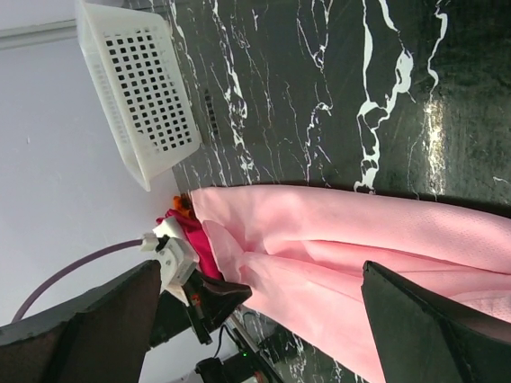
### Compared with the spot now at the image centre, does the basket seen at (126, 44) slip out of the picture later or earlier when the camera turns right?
earlier

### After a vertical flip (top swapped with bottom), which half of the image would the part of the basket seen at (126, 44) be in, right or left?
left

